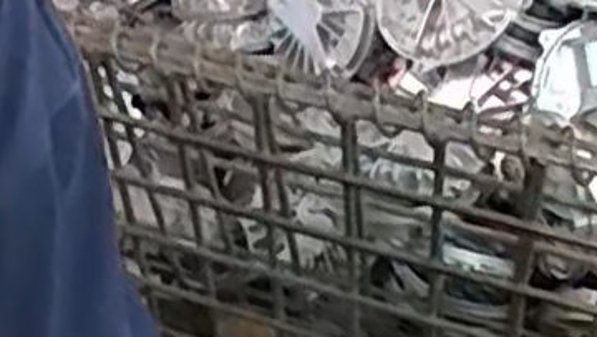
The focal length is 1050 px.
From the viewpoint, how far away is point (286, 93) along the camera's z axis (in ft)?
1.81

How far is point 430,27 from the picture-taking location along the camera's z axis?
0.72m

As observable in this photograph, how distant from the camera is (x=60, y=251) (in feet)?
0.92

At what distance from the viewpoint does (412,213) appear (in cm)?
60.0

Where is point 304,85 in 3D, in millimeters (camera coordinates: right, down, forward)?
(3, -43, 545)

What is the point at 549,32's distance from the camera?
691 millimetres

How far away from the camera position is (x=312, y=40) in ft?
2.63

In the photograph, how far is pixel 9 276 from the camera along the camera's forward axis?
0.27 m

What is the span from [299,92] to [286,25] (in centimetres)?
29.3

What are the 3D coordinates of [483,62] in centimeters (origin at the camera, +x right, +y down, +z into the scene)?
(13.2, -7.6, 74.0)

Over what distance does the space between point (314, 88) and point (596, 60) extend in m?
0.24

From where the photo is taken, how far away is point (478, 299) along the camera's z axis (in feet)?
2.26

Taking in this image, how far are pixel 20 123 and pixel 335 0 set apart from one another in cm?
55.4

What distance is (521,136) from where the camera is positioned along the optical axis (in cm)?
50.2

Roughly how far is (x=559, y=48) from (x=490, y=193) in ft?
0.52

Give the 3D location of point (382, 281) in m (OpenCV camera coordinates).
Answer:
(0.058, 0.078, 0.723)
